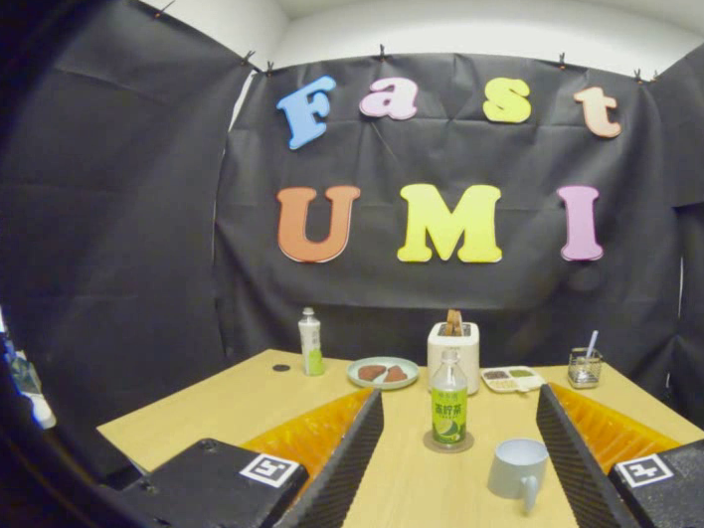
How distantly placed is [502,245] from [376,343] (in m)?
0.572

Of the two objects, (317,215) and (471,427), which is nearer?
(471,427)

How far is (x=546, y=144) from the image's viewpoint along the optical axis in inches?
36.63

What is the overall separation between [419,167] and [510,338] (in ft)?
2.463

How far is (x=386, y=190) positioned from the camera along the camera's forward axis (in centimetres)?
110.0

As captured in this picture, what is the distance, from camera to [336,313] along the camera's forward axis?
1104 mm

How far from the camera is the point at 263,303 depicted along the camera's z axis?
1176 millimetres

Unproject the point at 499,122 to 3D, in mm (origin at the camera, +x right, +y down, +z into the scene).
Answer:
(504, -616, 993)

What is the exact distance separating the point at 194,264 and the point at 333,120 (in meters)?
0.823

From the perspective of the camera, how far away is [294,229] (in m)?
1.173

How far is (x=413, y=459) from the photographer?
0.440m

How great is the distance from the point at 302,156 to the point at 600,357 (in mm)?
1268

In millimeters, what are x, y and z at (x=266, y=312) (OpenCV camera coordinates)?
(-333, 202, 1175)

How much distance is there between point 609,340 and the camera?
819 mm

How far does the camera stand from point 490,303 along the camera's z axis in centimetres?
95.8

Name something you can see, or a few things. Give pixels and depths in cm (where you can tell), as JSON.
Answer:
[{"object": "small bottle", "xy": [310, 342], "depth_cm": 88.0}, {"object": "shallow tray", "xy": [513, 378], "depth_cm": 71.3}, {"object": "straw", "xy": [594, 340]}, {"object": "round coaster", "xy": [448, 448], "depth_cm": 46.2}, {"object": "wooden table", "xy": [437, 516]}]

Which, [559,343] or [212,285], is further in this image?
[212,285]
